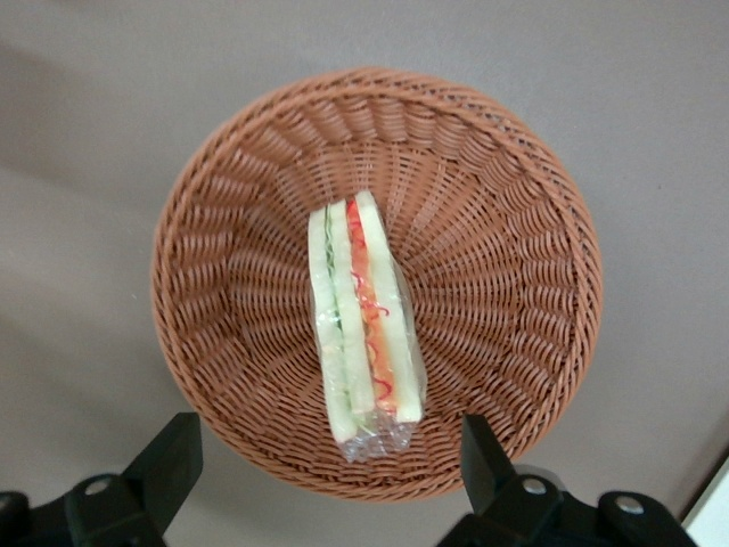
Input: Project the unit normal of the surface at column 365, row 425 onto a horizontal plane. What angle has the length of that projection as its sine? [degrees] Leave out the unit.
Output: 15
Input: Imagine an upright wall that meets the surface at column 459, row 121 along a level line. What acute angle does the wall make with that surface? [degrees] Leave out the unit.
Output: 22
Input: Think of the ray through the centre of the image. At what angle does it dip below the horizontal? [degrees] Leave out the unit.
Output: 76
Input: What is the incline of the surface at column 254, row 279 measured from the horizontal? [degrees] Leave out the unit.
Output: 6
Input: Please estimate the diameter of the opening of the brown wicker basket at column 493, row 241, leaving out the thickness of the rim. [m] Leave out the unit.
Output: 0.27
